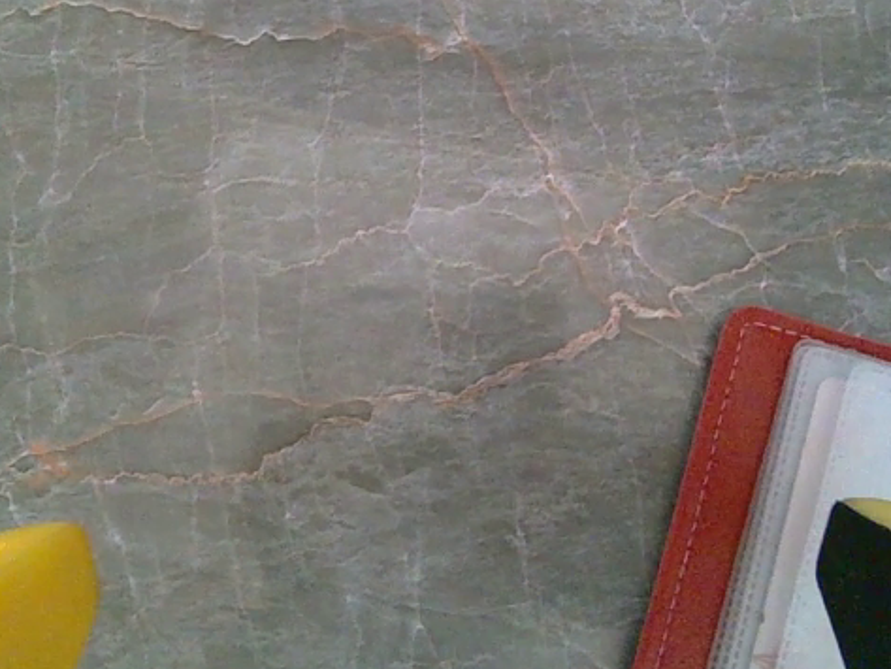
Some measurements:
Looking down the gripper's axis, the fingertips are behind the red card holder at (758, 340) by 0.054 metres.
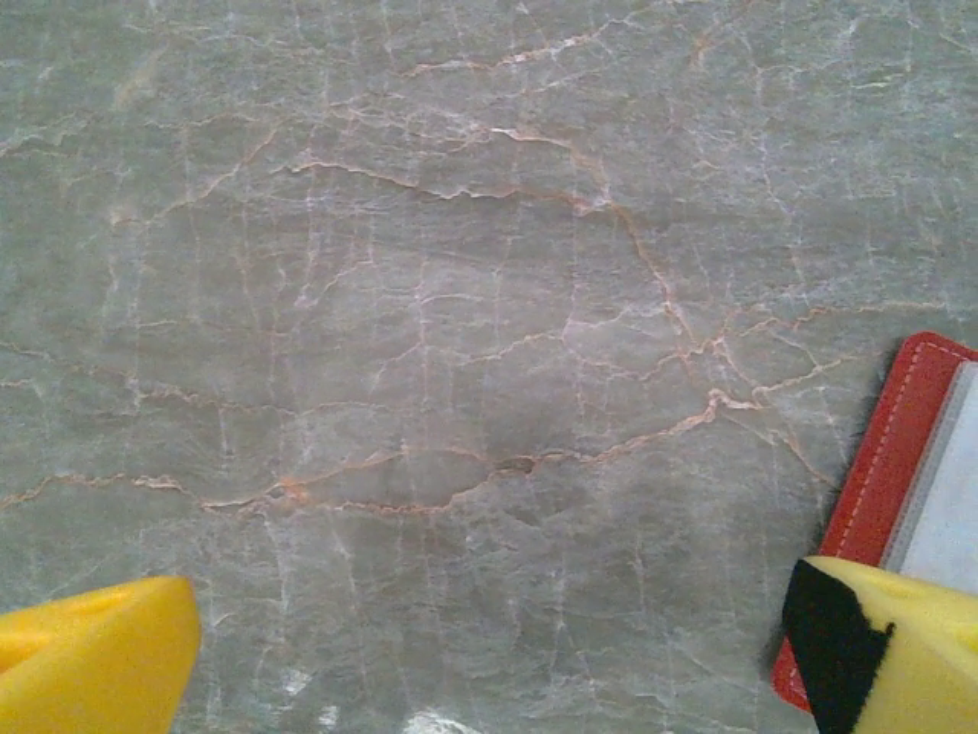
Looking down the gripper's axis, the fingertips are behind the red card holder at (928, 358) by 0.078 metres.
